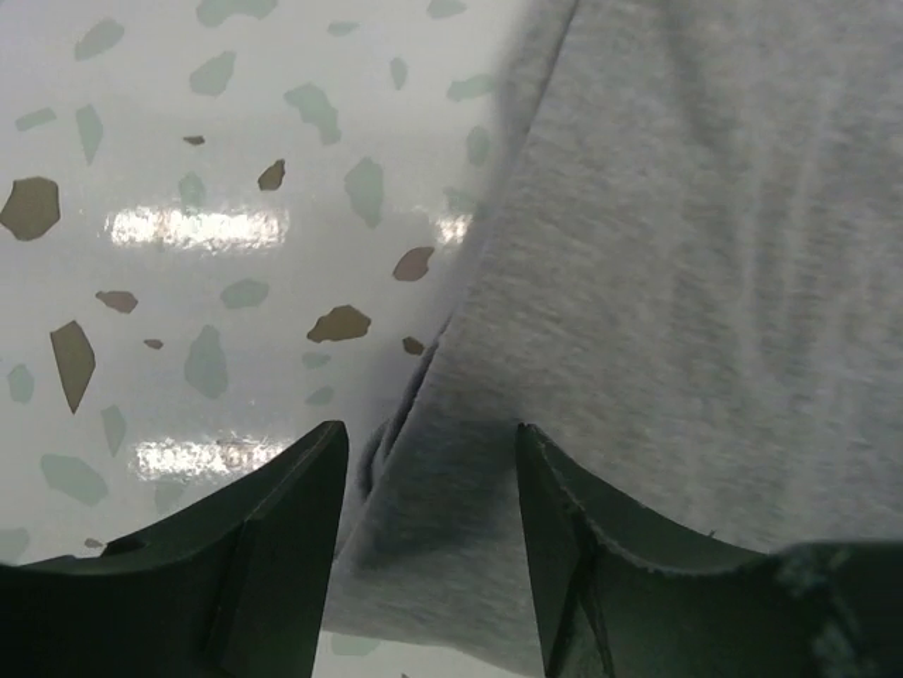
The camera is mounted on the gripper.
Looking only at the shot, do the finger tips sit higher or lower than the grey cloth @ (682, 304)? lower
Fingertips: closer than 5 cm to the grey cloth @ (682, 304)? no
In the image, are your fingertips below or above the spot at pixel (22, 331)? below
